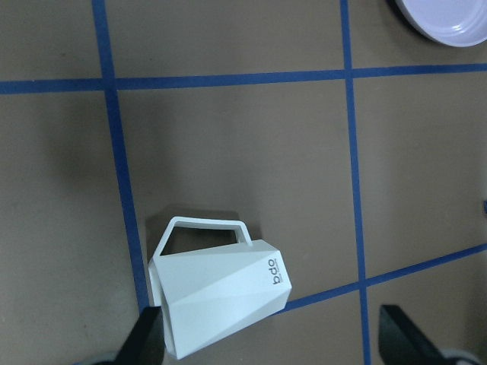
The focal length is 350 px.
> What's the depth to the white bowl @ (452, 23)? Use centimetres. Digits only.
41.4
